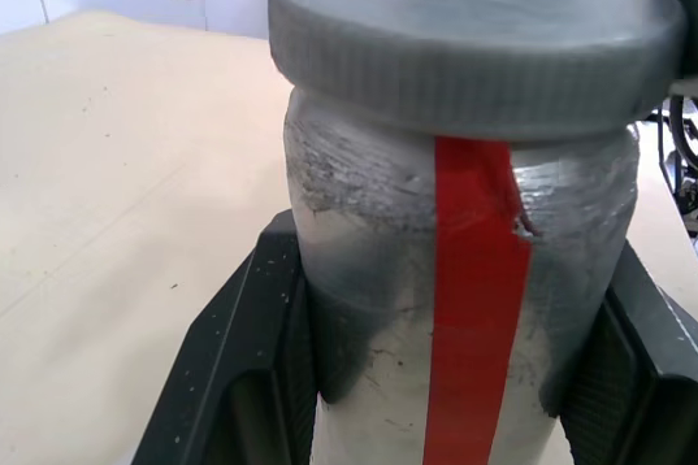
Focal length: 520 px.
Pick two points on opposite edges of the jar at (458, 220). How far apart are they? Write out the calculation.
Actual span ≈ 4.1 cm
Endpoints: (295, 220), (628, 220)
Span in the image = 628 - 295 = 333 px
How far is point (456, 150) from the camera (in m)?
0.054
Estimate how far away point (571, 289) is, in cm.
6.0
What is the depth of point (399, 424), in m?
0.070
